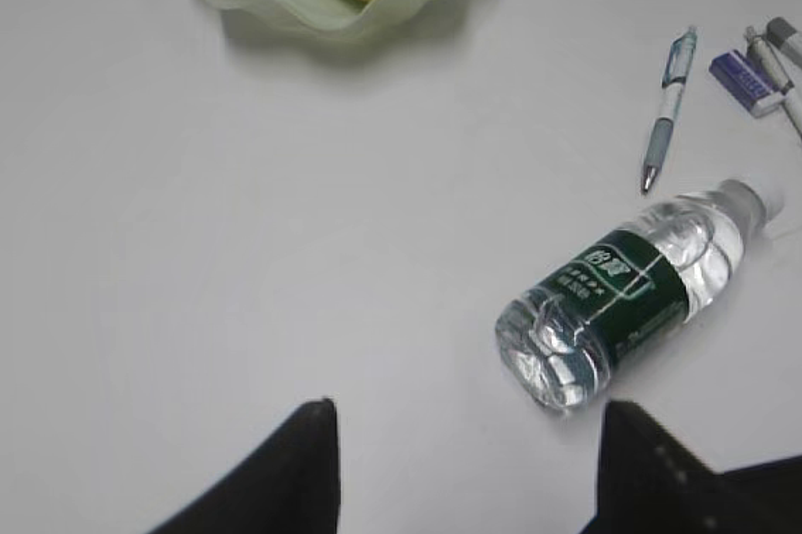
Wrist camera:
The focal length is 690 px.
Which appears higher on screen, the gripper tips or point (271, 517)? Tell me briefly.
The gripper tips are higher in the image.
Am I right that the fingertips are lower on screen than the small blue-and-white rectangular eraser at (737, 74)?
Yes.
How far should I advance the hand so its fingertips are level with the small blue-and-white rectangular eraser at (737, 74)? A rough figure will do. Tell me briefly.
That'd be 15 in.
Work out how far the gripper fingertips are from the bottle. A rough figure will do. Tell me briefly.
That's about 9 in.
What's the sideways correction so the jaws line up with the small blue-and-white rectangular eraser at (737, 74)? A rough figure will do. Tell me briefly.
Just about 7 in to the right.
